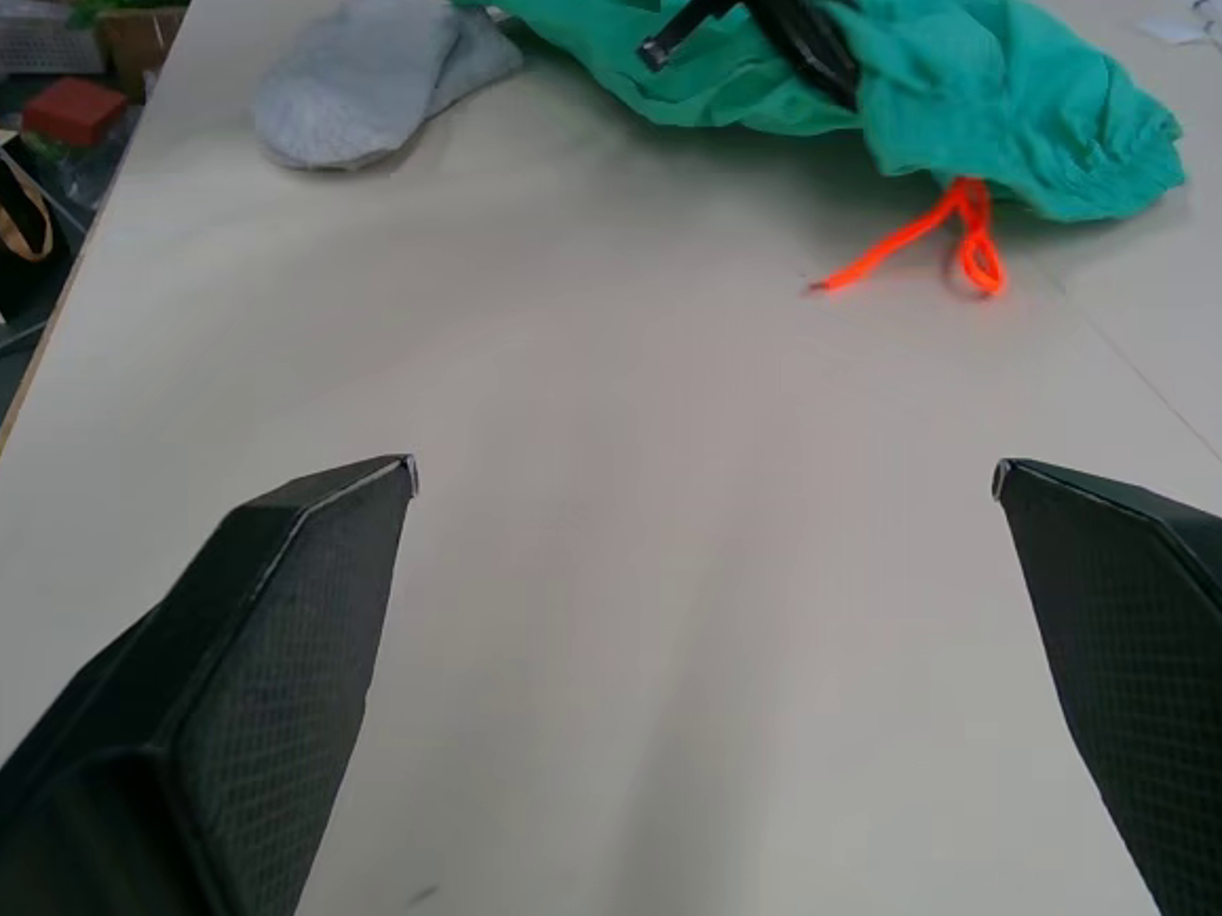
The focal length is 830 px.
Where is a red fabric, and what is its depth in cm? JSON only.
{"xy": [72, 112], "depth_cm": 99.9}
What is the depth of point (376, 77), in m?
0.36
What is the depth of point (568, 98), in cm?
41.5
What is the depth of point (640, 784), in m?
0.17
